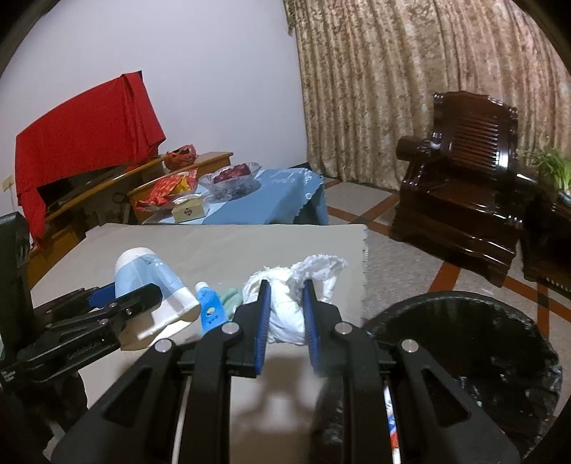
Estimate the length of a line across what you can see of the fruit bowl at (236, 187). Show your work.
Real span ≈ 19.5 cm
Opposite edges: (208, 191), (256, 172)
Span in pixels = √((256 - 208)² + (191 - 172)²) = 52 px
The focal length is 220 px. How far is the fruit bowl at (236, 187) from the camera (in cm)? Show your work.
Depth = focal length × real span / span in pixels = 220 × 19.5 / 52 = 82.5 cm
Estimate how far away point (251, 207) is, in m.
0.725
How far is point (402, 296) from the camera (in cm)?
88.2
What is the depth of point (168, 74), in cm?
125.5
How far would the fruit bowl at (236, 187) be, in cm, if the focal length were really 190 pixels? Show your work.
Depth = focal length × real span / span in pixels = 190 × 19.5 / 52 = 71.2 cm
